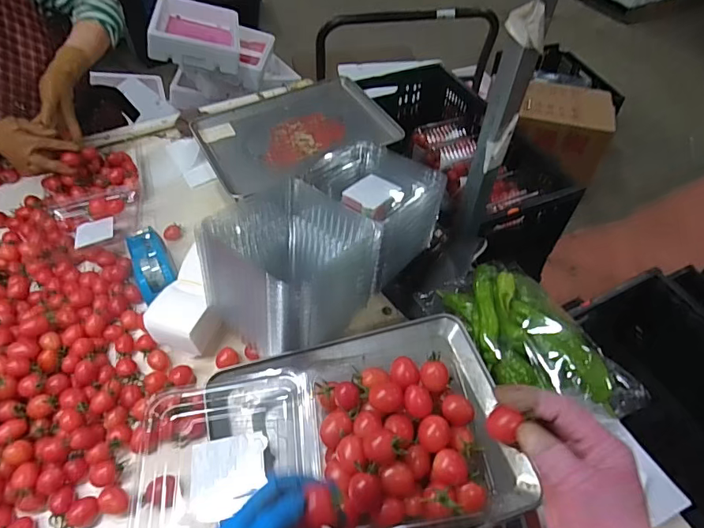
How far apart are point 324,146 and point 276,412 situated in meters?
0.494

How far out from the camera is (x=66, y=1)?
865 millimetres

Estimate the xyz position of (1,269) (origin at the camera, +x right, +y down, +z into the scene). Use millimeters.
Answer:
(-575, 8, 753)

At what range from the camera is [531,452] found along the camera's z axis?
33.4 centimetres

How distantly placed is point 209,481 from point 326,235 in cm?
34.6

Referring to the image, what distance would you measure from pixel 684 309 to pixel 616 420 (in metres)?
0.470

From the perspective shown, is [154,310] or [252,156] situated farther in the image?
[252,156]

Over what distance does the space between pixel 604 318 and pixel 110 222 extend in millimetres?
1038

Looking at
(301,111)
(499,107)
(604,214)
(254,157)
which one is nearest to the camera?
(499,107)

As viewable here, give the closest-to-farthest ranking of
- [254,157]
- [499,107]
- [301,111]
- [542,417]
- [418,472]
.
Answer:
1. [542,417]
2. [418,472]
3. [499,107]
4. [254,157]
5. [301,111]

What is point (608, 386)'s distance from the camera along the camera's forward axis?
58.1cm

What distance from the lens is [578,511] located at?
29.8 cm

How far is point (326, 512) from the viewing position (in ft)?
1.064

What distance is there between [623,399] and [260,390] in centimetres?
45.7

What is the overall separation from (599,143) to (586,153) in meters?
0.062

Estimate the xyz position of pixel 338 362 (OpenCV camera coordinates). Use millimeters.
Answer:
(-16, 123, 576)

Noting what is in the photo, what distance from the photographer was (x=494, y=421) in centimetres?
36.6

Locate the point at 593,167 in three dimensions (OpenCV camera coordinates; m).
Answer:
(1.060, -0.420, 2.012)

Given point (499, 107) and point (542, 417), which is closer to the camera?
point (542, 417)

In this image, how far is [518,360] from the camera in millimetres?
588

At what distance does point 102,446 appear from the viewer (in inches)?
23.15

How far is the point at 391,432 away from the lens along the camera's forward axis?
452 millimetres

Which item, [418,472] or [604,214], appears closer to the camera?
[418,472]
